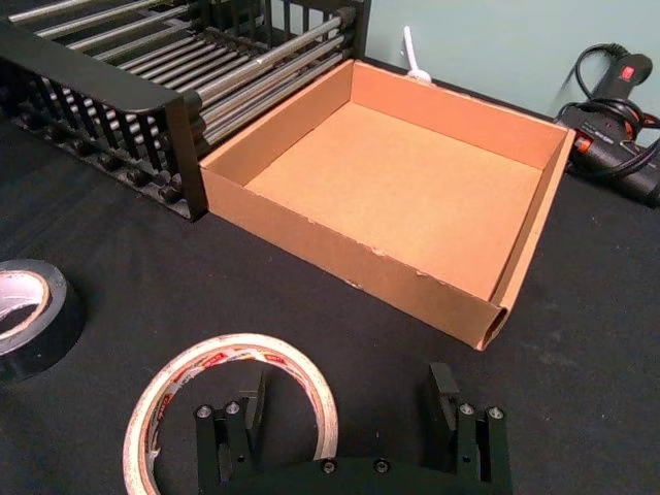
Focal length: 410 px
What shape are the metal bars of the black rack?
Long, thin cylinders
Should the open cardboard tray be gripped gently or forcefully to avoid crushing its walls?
Gently
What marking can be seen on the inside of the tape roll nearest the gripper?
Red printed lettering
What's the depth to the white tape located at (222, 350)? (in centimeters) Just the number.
20.7
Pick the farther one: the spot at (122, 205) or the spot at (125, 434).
spot at (122, 205)
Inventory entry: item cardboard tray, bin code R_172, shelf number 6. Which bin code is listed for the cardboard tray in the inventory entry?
The bin code listed for the cardboard tray is R_172.
